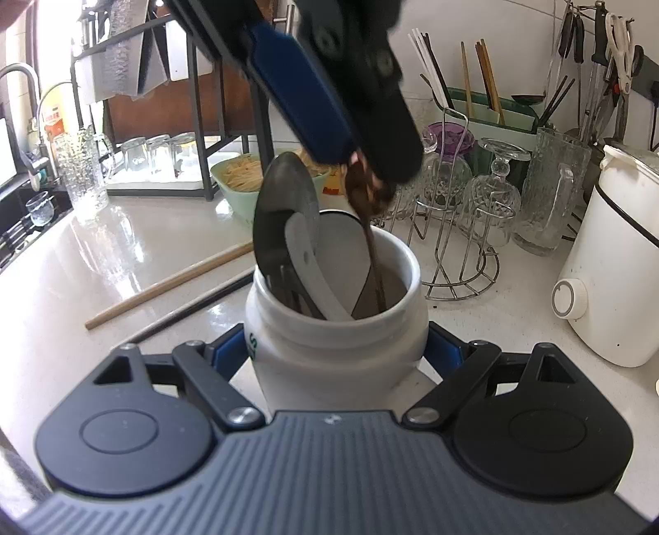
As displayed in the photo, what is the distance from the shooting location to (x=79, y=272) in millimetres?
300

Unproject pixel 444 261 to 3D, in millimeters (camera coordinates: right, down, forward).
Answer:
(124, 10, 326)

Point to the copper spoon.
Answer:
(365,194)

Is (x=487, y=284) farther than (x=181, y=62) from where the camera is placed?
No

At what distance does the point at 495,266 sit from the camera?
0.32 m

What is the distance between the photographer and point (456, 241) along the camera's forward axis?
355 millimetres

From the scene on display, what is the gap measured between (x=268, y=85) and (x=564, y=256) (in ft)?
1.41

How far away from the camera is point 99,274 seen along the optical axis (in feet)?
0.98

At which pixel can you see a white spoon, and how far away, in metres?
(307, 264), 0.100 metres

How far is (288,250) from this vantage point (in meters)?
0.10

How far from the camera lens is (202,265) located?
309 mm

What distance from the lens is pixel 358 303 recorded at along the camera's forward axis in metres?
0.12

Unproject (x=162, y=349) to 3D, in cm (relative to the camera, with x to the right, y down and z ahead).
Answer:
(-14.7, 8.3, 22.6)

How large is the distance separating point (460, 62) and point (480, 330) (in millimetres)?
415

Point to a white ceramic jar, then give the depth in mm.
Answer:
(338, 325), 88 mm

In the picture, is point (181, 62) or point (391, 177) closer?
point (391, 177)

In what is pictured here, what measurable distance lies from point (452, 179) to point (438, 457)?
319mm

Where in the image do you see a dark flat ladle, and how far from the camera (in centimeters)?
(284,206), 9.3 centimeters

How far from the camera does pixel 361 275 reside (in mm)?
124

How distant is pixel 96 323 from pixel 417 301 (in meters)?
0.30

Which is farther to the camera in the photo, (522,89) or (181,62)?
(522,89)
